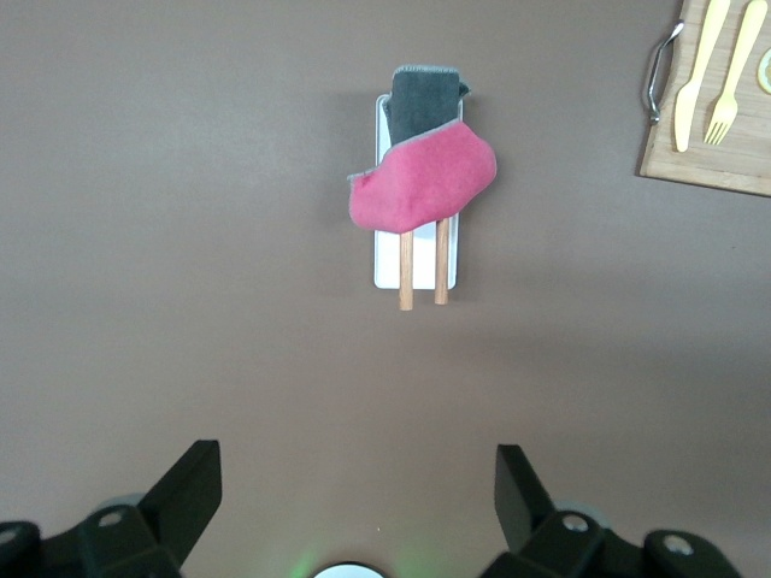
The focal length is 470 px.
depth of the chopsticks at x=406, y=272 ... 492 mm
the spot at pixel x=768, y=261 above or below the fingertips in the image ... above
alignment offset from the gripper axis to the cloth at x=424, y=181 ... right 45 mm, then up 149 mm
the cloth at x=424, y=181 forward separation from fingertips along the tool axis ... 323 mm
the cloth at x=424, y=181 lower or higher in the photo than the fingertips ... higher
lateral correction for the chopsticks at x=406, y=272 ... right 28 mm
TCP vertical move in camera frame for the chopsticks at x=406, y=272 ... up
